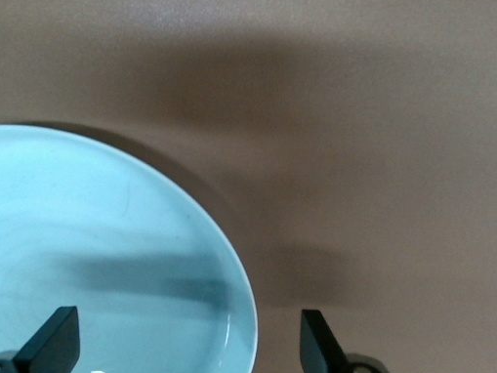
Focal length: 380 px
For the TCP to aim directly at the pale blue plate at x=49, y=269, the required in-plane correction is 6.7 centimeters to the left and 1.8 centimeters up.
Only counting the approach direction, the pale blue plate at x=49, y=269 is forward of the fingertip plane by 1.3 centimeters.
